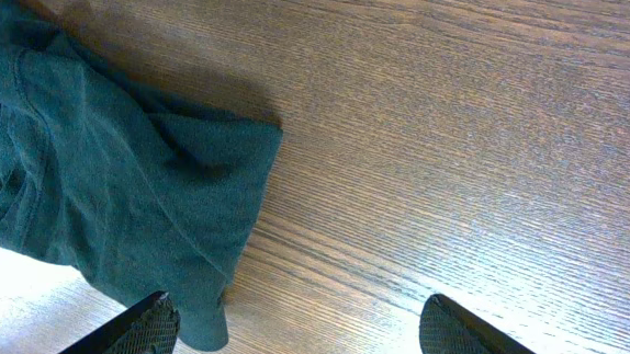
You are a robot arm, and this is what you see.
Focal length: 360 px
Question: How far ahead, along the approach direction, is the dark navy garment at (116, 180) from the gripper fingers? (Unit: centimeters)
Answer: 15.7

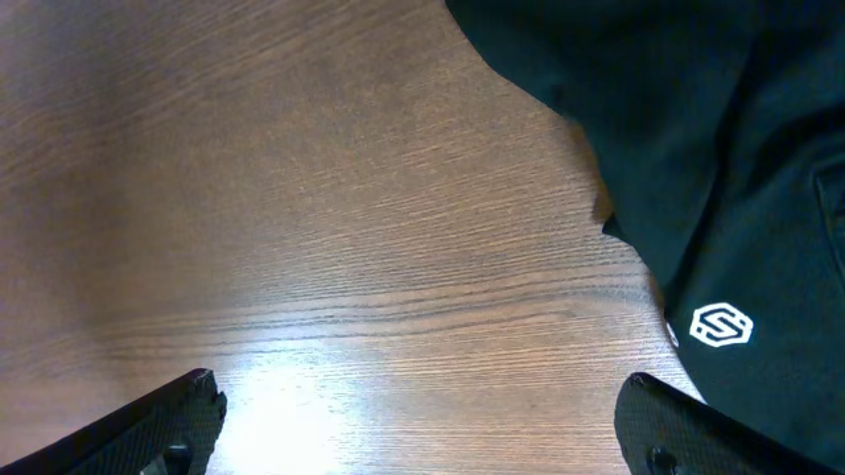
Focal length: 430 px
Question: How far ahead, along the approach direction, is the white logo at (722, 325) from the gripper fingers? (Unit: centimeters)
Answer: 8.2

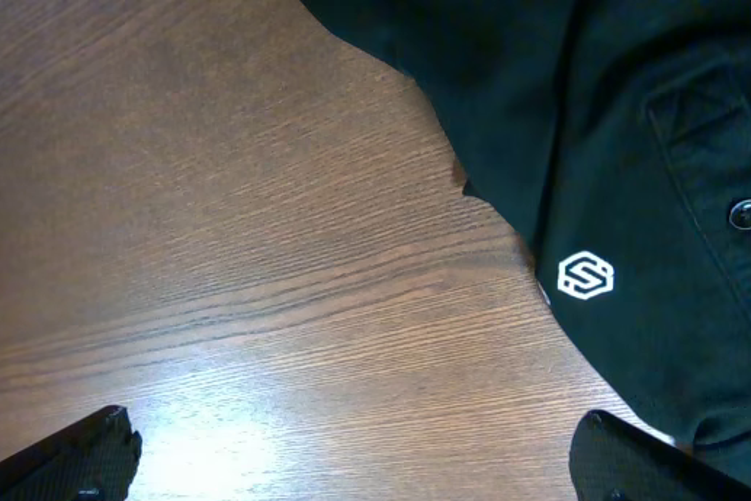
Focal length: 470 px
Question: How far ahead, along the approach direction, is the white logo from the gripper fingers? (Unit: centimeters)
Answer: 10.8

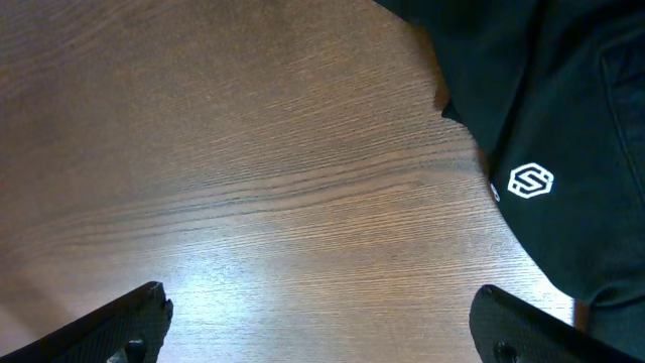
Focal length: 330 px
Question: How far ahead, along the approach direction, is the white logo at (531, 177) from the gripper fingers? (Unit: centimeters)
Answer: 10.1

